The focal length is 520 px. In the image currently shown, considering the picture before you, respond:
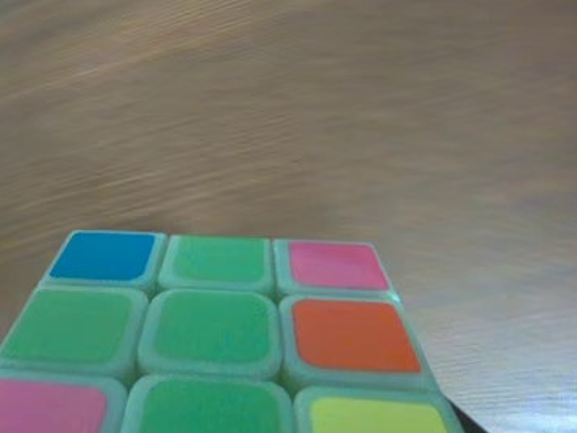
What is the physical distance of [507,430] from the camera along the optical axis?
0.31 meters

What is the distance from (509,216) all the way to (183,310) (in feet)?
0.90

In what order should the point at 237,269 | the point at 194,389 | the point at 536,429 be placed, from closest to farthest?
the point at 194,389 → the point at 237,269 → the point at 536,429

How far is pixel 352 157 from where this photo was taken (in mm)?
313

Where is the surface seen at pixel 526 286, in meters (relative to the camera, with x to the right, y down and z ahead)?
(0.128, 0.038, 0.312)

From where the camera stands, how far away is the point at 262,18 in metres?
0.31

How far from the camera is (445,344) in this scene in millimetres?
312

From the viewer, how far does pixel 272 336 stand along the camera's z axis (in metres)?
0.07

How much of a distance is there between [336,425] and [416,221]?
0.844ft

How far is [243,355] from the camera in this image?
70 millimetres

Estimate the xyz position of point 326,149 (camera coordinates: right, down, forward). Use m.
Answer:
(0.021, -0.040, 0.313)

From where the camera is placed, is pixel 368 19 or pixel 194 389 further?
pixel 368 19

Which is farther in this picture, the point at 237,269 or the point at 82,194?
the point at 82,194

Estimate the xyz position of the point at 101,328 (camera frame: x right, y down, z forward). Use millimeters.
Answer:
(-27, 16, 72)

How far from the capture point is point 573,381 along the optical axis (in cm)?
31.1

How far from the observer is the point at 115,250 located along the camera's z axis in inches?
3.54

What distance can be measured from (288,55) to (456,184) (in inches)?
4.80

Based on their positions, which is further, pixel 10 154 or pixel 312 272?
pixel 10 154

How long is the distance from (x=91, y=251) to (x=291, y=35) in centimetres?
25.5

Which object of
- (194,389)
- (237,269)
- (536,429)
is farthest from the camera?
(536,429)

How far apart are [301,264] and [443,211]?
0.24 m

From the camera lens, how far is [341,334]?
77mm

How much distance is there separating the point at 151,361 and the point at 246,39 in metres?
0.28
